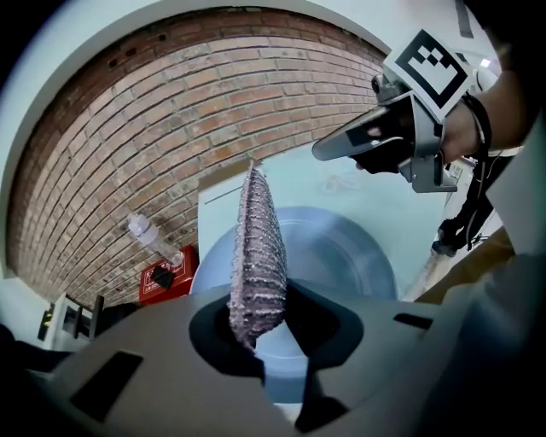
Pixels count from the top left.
Euclidean distance the red box at pixel x=166, y=276 to the surface at x=359, y=234:
0.69 m.
spatial distance the surface at x=226, y=252 to the surface at x=302, y=247:
0.12 m.
the red box at pixel x=166, y=276 camera range:
0.45 m.
depth at the surface at x=321, y=133:
0.62 m.
the surface at x=309, y=119 → the surface at x=180, y=247 length:
0.92 m.
additional distance the surface at x=182, y=218 beyond the surface at x=302, y=247:
0.32 m.
the surface at x=180, y=247 distance to camera:
0.57 m.
